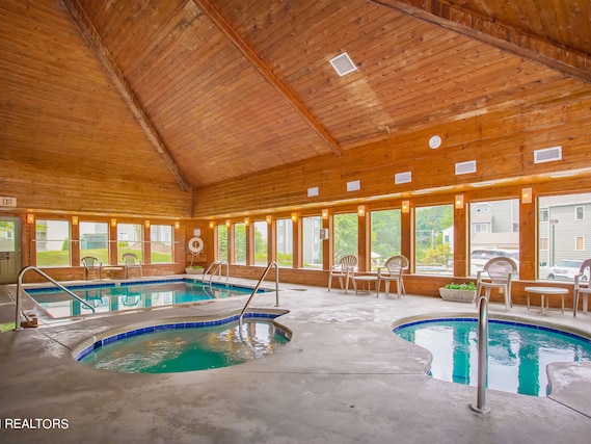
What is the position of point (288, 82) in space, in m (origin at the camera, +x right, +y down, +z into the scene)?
(-0.15, -2.94, 7.60)

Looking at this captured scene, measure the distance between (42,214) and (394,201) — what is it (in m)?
11.1

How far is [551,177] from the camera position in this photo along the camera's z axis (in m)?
6.14

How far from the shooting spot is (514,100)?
19.3ft

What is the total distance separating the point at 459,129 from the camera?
6.73 meters

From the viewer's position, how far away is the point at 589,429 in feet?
7.00

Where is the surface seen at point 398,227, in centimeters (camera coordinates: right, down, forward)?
(254, 13, 875)

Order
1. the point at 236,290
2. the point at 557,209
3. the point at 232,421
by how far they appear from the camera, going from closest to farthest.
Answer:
the point at 232,421
the point at 557,209
the point at 236,290

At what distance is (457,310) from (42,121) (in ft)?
36.2

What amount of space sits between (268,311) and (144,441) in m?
4.14

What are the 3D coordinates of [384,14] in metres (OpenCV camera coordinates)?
(1.37, -3.18, 5.46)

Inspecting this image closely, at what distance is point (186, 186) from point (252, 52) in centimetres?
779

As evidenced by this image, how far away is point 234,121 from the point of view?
9.46 m

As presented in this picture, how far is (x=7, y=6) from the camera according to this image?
23.1 ft

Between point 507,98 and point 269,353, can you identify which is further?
point 507,98

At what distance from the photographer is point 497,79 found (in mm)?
5736

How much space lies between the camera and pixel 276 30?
6.48 m

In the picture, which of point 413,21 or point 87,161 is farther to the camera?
point 87,161

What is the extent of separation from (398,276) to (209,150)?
6.90m

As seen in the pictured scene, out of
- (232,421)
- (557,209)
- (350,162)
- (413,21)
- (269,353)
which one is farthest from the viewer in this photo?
(350,162)

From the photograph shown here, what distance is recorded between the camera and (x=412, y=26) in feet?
17.9

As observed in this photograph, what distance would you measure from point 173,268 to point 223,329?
31.6 feet

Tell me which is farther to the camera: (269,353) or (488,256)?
(488,256)
